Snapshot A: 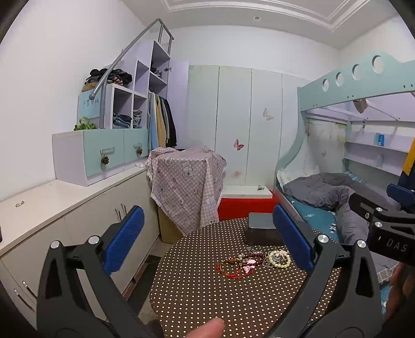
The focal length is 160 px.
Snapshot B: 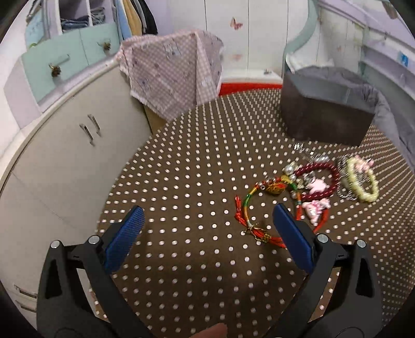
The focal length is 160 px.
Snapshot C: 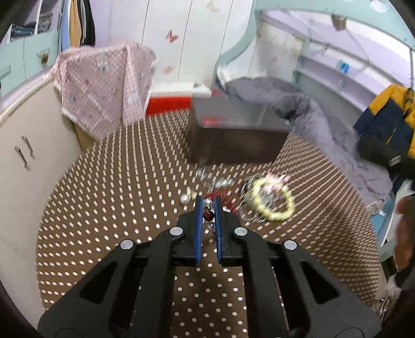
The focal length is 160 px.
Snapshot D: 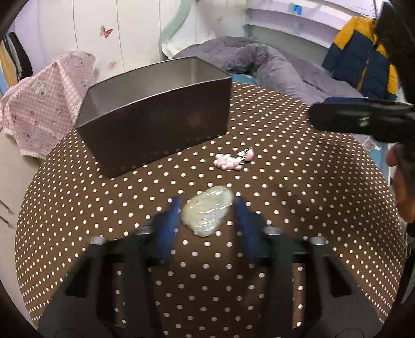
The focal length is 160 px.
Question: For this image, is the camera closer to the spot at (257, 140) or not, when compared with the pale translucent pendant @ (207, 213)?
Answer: no

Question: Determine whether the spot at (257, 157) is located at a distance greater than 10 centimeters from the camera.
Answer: yes

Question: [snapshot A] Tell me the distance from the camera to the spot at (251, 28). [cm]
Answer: 156.0

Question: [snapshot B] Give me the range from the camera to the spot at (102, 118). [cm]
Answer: 62.0

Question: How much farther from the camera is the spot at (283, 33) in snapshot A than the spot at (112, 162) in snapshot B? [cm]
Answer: 81.1

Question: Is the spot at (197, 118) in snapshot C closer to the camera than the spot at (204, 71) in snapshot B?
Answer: yes

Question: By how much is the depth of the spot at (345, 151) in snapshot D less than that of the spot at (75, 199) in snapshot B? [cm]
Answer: 27.6

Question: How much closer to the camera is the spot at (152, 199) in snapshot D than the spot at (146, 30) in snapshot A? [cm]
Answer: 87.5

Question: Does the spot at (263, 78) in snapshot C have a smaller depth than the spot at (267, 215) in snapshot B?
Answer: no

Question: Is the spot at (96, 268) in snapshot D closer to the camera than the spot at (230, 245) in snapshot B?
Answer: yes

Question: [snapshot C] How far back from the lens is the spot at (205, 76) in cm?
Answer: 155.3

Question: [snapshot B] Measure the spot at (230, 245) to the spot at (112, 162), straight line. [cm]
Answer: 78.5

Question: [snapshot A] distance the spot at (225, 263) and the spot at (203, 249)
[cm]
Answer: 8.3

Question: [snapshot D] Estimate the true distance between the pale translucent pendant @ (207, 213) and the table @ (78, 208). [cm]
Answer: 12.9

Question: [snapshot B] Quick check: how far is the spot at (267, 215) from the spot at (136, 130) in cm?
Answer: 101.8

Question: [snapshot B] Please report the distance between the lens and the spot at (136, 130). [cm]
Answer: 96.7

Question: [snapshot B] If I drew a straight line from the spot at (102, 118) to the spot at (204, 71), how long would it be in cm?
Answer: 57.6

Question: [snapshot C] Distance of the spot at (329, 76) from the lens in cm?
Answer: 124.6

